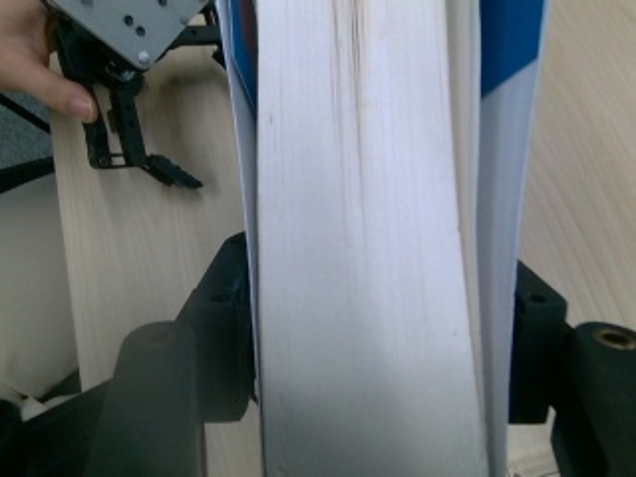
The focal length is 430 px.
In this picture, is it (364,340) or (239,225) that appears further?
(239,225)

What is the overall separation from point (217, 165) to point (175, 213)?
49mm

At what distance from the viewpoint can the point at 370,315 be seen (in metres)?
0.071

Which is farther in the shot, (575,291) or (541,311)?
(575,291)

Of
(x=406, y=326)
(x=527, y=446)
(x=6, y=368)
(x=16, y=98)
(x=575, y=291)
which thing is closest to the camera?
(x=406, y=326)

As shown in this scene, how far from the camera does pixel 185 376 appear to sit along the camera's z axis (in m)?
0.060

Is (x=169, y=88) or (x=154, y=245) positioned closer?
(x=154, y=245)

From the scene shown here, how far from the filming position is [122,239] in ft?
1.052

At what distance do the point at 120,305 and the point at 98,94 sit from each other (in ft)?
0.489

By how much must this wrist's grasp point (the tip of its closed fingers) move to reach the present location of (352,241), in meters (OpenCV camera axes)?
(-0.003, -0.006, -0.040)

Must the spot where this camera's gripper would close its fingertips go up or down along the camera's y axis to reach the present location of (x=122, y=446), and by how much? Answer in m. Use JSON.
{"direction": "down", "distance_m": 0.017}

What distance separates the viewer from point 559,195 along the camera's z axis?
318 millimetres

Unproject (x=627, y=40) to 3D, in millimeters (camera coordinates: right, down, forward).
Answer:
(253, -162, 349)

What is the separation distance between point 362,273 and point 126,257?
28.7 centimetres

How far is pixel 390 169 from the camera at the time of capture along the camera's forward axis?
74 millimetres

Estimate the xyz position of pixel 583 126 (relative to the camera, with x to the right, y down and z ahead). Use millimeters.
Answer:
(205, -87, 331)

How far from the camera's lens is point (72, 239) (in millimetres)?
322

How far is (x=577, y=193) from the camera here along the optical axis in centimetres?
31.8

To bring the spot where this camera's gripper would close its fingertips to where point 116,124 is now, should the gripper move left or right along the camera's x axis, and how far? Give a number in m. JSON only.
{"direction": "left", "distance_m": 0.145}

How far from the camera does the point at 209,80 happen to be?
1.161ft

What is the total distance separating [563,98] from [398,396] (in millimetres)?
350

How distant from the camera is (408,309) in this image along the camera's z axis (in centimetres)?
7.1

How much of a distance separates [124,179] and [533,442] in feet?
1.127

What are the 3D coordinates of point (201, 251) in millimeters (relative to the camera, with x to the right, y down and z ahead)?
(-85, 9, 318)

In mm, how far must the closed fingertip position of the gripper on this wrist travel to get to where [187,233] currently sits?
234

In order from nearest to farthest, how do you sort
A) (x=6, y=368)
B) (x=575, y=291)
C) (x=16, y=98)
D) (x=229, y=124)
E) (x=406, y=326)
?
(x=406, y=326) < (x=575, y=291) < (x=229, y=124) < (x=6, y=368) < (x=16, y=98)

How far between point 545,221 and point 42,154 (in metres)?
1.159
